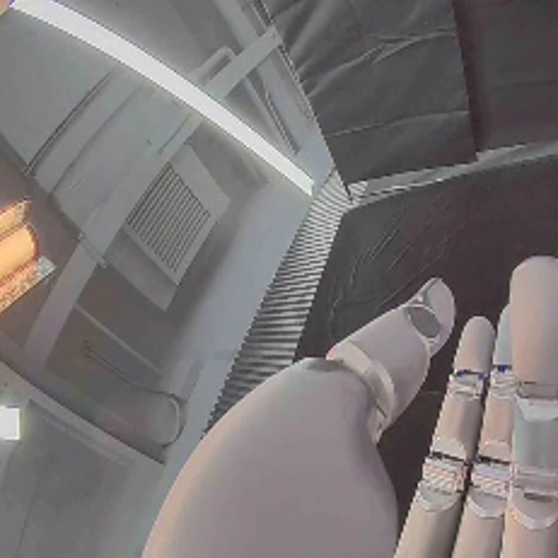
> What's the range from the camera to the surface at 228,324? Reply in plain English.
1.81 m.
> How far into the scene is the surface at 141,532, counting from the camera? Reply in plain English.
Around 1.32 m.
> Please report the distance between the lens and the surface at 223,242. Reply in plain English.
1.97 m.
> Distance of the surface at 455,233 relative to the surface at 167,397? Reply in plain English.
Just about 1.40 m.
